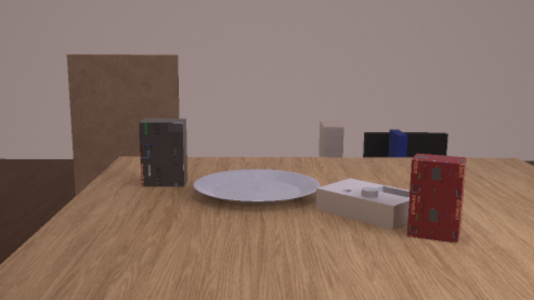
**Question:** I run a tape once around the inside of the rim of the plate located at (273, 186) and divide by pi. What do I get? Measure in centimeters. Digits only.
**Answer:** 23

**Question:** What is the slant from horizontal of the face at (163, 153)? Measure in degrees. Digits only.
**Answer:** 90

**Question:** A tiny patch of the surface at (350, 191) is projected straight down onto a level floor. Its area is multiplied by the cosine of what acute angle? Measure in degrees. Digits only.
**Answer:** 3

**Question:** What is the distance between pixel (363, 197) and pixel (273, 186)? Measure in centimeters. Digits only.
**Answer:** 24

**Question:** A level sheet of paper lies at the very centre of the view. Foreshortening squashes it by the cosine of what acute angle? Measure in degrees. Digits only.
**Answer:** 79

